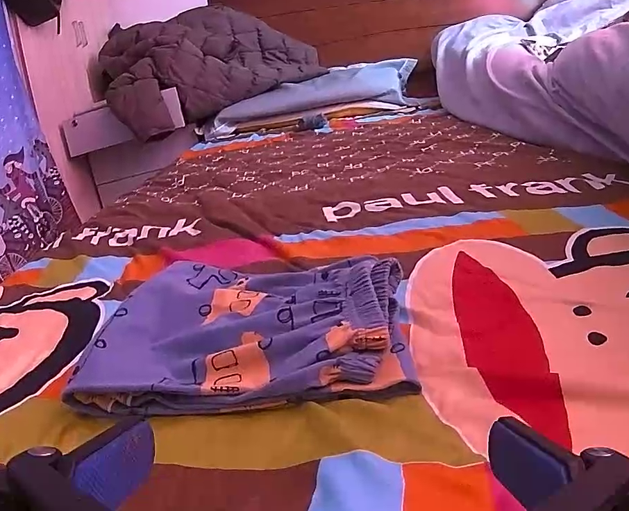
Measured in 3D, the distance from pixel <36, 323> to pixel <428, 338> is 14.4 inches.
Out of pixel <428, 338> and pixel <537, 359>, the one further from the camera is pixel <428, 338>.
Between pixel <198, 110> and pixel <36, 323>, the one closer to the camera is pixel <36, 323>.
